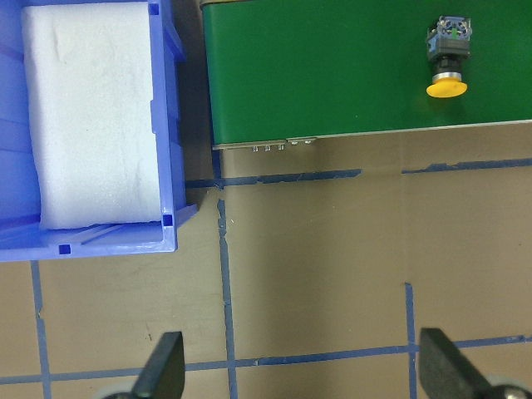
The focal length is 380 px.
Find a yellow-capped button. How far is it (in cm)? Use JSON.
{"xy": [445, 87], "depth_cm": 40.3}
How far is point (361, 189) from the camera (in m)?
0.498
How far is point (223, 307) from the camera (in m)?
0.498
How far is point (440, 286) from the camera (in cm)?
50.9
